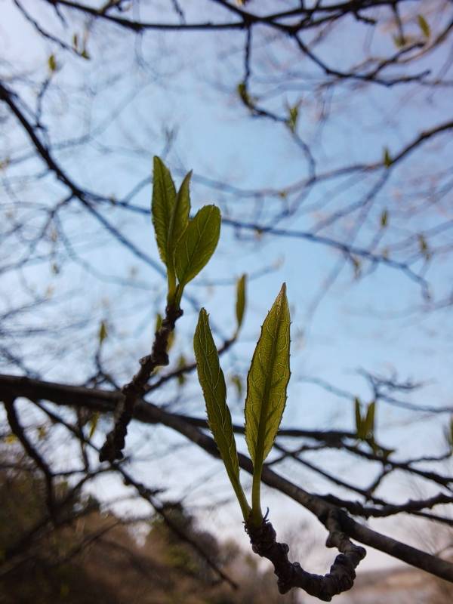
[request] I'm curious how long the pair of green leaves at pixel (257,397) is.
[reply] 2.0 inches
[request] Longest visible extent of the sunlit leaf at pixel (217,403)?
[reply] 1.8 inches
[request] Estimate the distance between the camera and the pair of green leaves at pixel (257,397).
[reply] 5.3 inches
